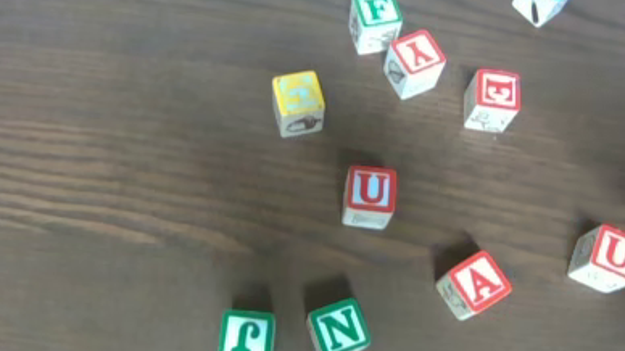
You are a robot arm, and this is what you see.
Edge to edge, how wide is the yellow cube? 32 mm.
How far back from the lens is the yellow cube? 348 mm.
